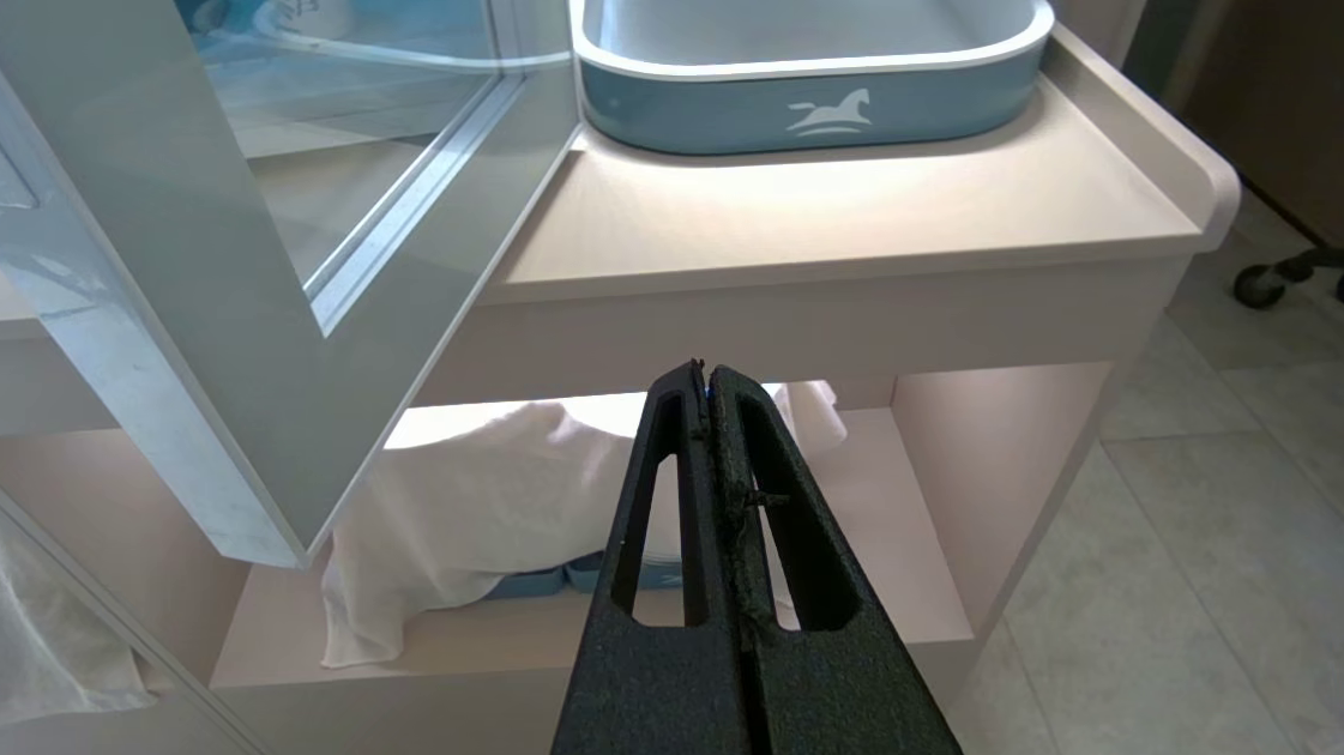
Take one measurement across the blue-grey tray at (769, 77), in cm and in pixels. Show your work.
Physical size ≈ 31.1 cm
Endpoints: (579, 77), (1035, 77)
Size in the image = 1035 - 579 = 456 px
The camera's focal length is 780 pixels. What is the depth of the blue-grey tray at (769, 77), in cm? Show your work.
Depth = focal length · physical size / size in the image = 780 · 31.1 / 456 = 53.2 cm
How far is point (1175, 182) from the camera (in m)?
0.460
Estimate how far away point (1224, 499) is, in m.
1.387
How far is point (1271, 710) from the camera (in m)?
1.152
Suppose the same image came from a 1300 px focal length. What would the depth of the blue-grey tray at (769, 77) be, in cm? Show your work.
Depth = focal length · physical size / size in the image = 1300 · 31.1 / 456 = 88.7 cm
